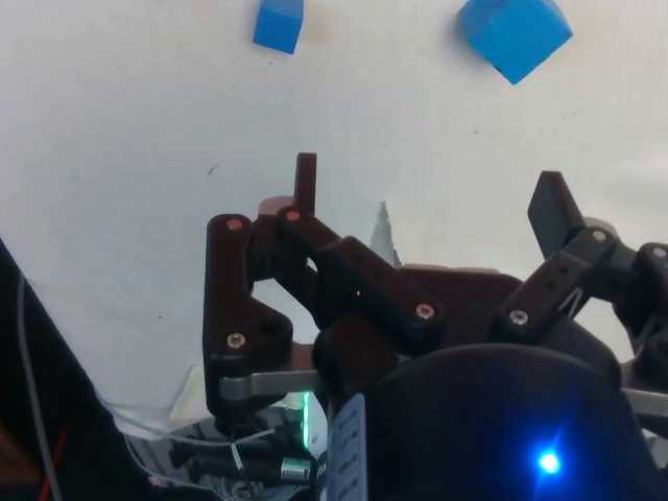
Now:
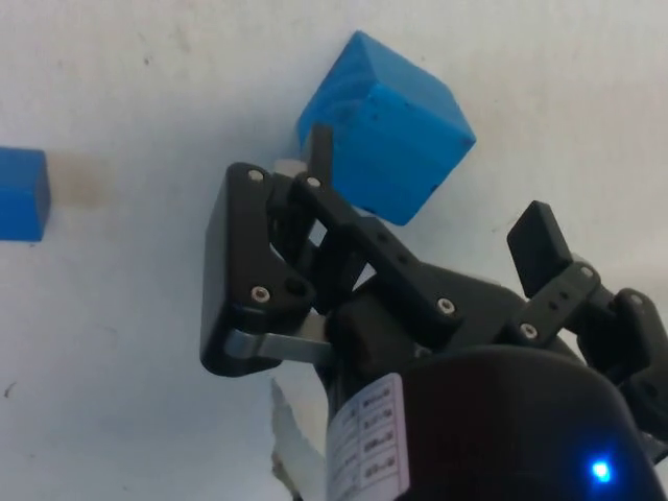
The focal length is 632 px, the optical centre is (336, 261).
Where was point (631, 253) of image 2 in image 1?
[651, 157]
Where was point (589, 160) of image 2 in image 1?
[636, 78]
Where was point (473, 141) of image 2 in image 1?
[571, 34]
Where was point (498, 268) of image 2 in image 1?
[558, 149]
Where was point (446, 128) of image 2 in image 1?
[558, 21]
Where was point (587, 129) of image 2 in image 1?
[638, 56]
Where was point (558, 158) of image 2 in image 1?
[617, 72]
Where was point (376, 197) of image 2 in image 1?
[505, 59]
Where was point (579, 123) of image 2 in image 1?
[635, 50]
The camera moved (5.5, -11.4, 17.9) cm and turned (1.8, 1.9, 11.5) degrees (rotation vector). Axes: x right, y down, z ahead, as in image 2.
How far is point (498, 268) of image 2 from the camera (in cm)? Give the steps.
Same point in image 1: (558, 149)
Lens distortion: small
Without the rotation = (558, 149) rotated by (-1.8, -1.9, -11.5) degrees = (509, 131)
Shift in y = 131 - 268 = -137 px
Pixels from centre = 131 - 261 = -130 px
Depth = (focal length * move down - pixels from centre * move ahead) / shift = (632 * (-11.4) - (-130) * 17.9) / (-137) = (-7204.8 - (-2327)) / (-137) = -4877.8 / (-137) = 35.6 cm
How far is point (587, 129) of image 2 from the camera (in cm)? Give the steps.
Same point in image 1: (638, 56)
Lens distortion: small
Without the rotation = (638, 56) rotated by (-1.8, -1.9, -11.5) degrees = (566, 28)
Shift in y = 28 - 129 = -101 px
Pixels from centre = 28 - 261 = -233 px
Depth = (focal length * move down - pixels from centre * move ahead) / shift = (632 * (-11.4) - (-233) * 17.9) / (-101) = (-7204.8 - (-4170.7)) / (-101) = -3034.1 / (-101) = 30.0 cm
